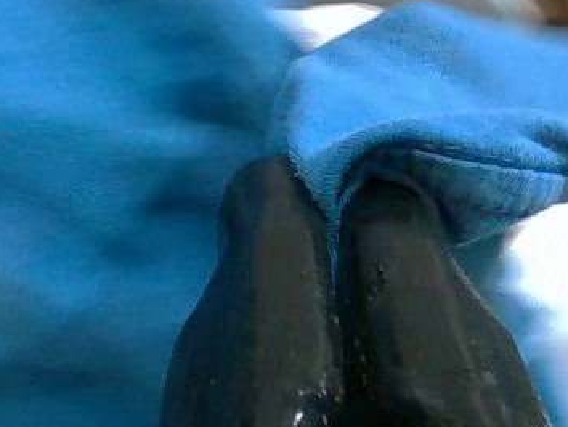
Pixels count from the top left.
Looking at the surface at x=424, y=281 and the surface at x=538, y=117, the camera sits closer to the surface at x=424, y=281.
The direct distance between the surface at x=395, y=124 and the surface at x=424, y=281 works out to 23 mm.
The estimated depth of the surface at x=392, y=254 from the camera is 69 mm.
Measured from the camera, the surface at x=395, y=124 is 80 mm away.
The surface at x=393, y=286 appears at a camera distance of 66 mm.
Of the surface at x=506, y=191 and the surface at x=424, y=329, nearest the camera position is the surface at x=424, y=329.
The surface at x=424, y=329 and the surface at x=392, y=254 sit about 10 mm from each other.
